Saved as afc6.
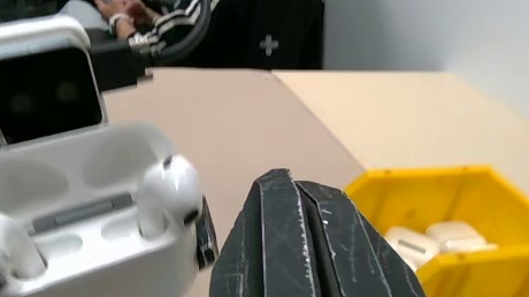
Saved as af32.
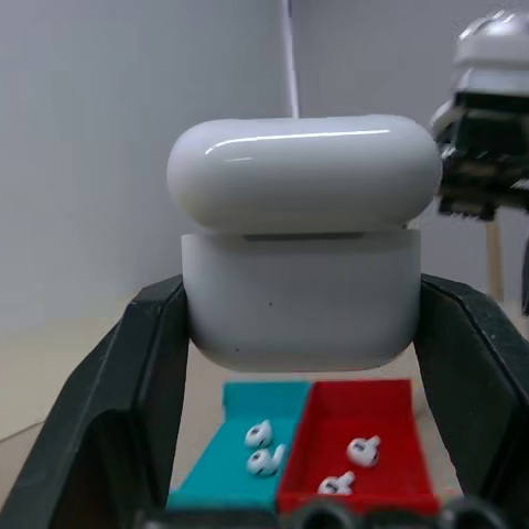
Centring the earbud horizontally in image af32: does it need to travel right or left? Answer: left
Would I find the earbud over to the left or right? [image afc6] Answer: left
